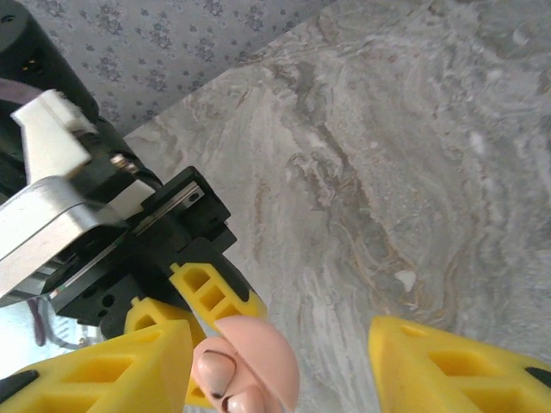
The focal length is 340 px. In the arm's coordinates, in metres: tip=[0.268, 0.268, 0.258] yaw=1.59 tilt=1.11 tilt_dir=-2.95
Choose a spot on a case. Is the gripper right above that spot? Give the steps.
Case: pixel (259, 362)
Spot straight below the gripper: (377, 411)
Error right in the image ≈ -0.021 m
Error up in the image ≈ 0.001 m
Image right, in the arm's axes = (cos(yaw), sin(yaw)) = (cos(1.59), sin(1.59)) = (-0.019, 1.000)
Image up, in the arm's axes = (-sin(yaw), cos(yaw)) = (-1.000, -0.019)
Move = error right * image right + error up * image up = -0.021 * (-0.019, 1.000) + 0.001 * (-1.000, -0.019) = (-0.001, -0.021) m
Goal = tip + move = (0.268, 0.268) + (-0.001, -0.021) = (0.267, 0.247) m
Length of the move = sqrt((-0.001)^2 + (-0.021)^2) = 0.021 m
Lined up (within 0.02 m)? 0.021 >= 0.02, so no
